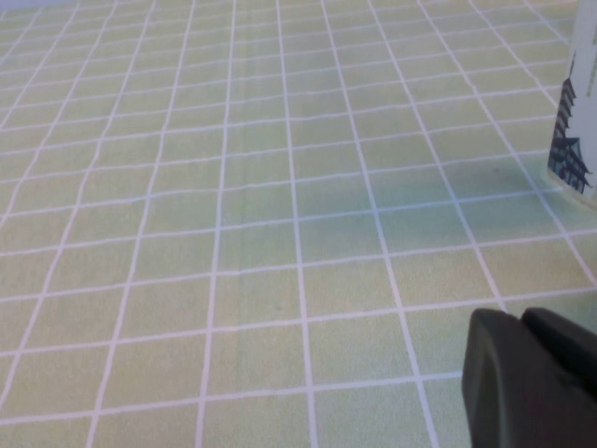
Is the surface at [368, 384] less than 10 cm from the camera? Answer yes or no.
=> No.
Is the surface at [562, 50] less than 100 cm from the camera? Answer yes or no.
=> Yes.
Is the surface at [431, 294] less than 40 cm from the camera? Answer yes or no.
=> Yes.
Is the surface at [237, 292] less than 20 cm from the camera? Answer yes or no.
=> No.
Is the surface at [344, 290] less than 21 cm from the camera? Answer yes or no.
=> No.
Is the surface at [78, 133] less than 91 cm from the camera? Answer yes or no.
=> Yes.
